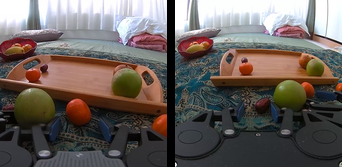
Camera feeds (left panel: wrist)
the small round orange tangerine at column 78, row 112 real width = 1.2 inches
